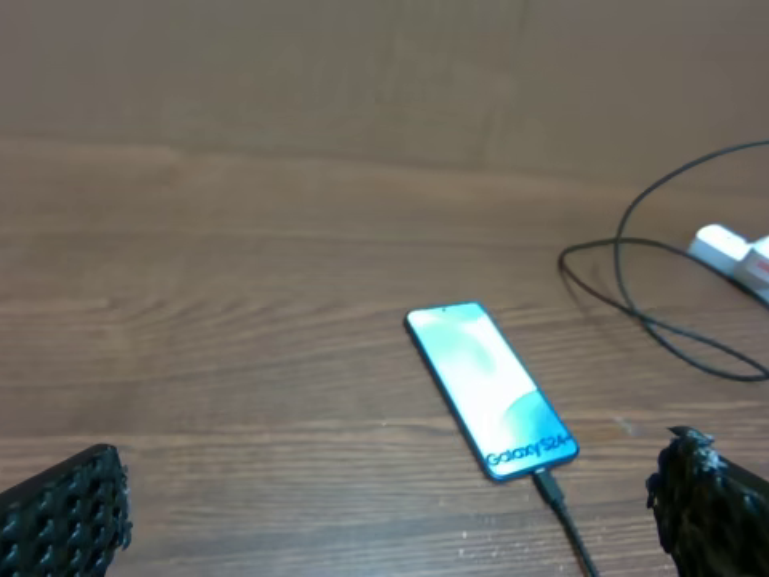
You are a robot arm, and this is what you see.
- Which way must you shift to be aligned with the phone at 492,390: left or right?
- Right, as far as I can tell.
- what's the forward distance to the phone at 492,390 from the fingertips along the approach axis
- 25.0 centimetres or so.
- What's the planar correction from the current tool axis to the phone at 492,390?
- It's 8.8 centimetres to the right and 17.0 centimetres down.
